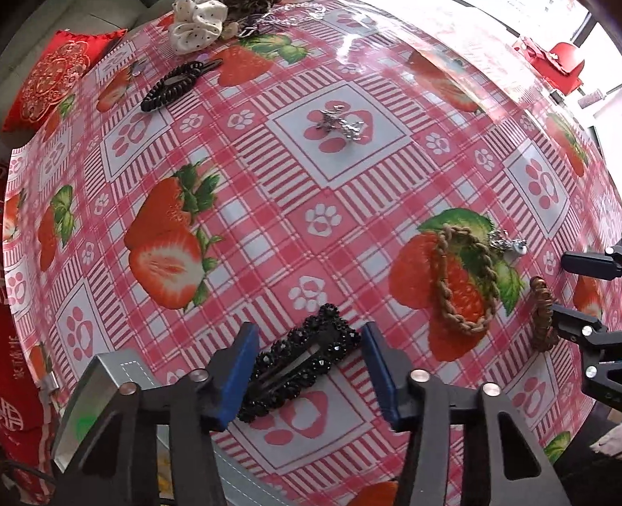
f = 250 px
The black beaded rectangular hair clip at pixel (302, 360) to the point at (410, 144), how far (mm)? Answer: 146 mm
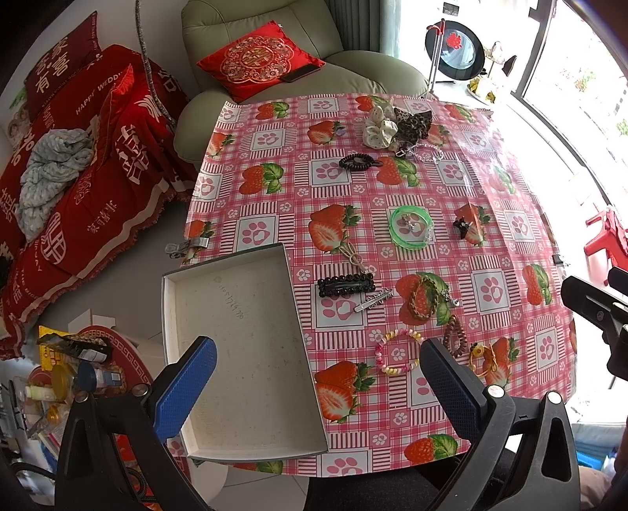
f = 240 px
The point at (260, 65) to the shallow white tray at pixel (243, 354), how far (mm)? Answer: 1031 mm
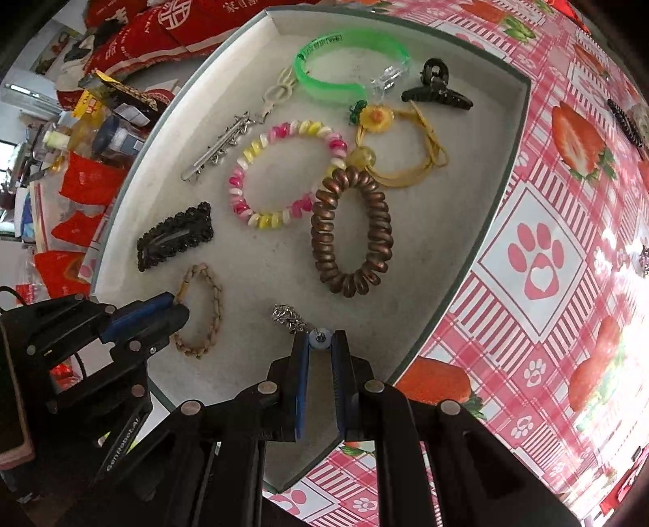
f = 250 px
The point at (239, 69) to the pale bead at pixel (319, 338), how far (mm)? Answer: 216 mm
